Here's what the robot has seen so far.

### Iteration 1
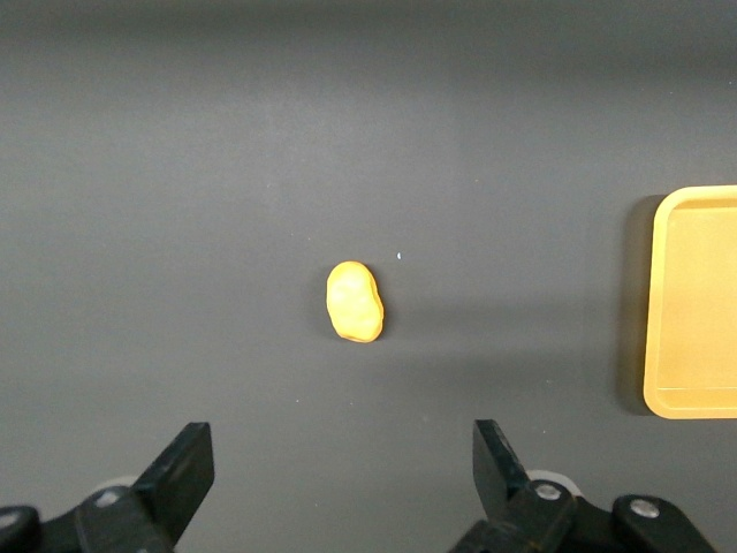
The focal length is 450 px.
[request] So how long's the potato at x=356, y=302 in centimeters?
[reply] 9.2cm

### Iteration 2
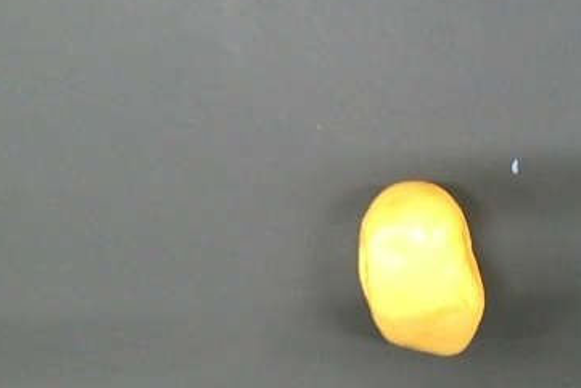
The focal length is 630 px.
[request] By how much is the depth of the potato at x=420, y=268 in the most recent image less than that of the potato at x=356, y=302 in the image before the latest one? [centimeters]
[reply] 18.8cm
